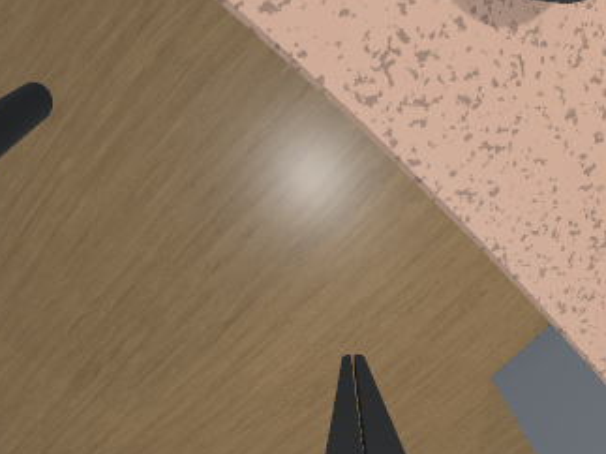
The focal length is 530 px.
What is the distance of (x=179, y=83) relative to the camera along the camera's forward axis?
1.029 metres

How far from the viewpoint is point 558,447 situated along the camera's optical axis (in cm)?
120.6

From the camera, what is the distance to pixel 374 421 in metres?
0.132

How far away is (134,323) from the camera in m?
1.275

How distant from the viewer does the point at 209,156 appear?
43.65 inches

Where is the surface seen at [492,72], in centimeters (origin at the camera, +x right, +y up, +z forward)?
(5.4, 4.3, 13.8)

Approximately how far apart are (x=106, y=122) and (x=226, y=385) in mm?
779

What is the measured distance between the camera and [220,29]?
992mm

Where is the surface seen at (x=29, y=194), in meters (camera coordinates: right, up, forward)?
(-0.623, 0.070, 1.085)

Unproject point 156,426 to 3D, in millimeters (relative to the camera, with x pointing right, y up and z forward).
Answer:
(-429, -599, 1450)

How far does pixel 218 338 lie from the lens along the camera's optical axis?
1.327 m

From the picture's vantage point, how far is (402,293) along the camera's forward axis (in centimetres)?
134.1

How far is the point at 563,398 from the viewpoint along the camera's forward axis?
4.220ft
